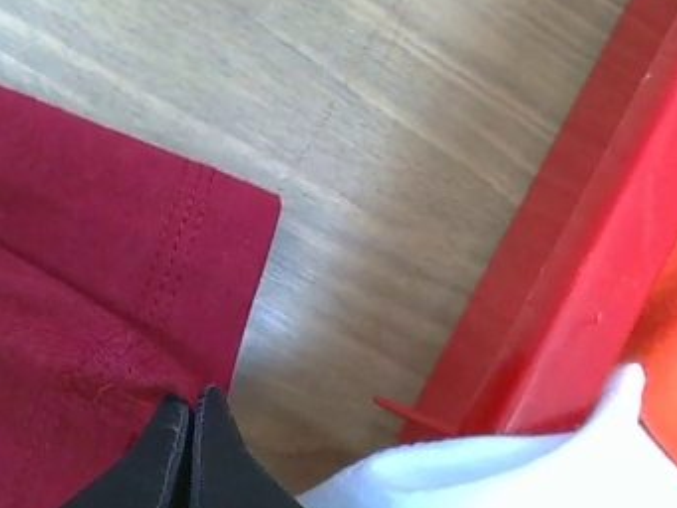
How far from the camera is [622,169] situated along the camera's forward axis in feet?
0.46

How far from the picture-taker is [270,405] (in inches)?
7.76

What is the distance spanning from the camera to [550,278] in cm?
14.2

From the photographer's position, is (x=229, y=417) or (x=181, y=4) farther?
(x=181, y=4)

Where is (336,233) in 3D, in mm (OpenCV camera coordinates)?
(-1, -5, 204)

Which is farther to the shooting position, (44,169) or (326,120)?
(326,120)

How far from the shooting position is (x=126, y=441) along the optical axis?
0.18 meters

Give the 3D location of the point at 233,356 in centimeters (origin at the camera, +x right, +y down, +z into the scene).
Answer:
(-2.6, 2.6, 19.2)

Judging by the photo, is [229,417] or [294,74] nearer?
[229,417]

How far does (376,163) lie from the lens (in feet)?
0.68

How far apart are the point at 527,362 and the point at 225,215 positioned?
8.7 cm

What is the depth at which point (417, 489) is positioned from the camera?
0.387 ft

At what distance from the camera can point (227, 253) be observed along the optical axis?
0.630 feet

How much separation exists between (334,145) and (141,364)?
0.07 metres

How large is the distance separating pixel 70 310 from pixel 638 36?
155 millimetres

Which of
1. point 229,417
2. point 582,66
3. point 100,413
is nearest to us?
point 229,417

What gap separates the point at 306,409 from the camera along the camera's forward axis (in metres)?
0.20

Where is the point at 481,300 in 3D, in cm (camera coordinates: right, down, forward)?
(3.5, 1.2, 20.4)

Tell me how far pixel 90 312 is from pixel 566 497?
11.0 cm

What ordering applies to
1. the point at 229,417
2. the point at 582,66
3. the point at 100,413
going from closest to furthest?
the point at 229,417 < the point at 100,413 < the point at 582,66

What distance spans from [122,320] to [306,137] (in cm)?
6.6

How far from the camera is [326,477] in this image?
201 mm

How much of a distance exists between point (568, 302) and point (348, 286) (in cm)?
7.8
